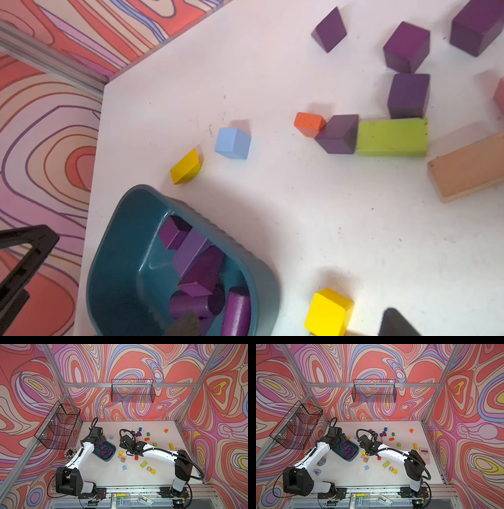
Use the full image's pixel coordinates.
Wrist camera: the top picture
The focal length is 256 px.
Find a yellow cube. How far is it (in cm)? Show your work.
Location: (328, 317)
Endpoints: (310, 306), (347, 326)
Span in pixels = sqrt((347 - 310)**2 + (326 - 306)**2) = 42 px
True span ~ 3.5 cm
Depth = focal length * true span / span in pixels = 256 * 3.5 / 42 = 21.3 cm
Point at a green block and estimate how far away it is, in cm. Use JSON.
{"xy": [391, 136], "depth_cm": 24.0}
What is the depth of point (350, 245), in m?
0.252
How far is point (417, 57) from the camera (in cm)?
24.2
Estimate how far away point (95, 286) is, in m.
0.326
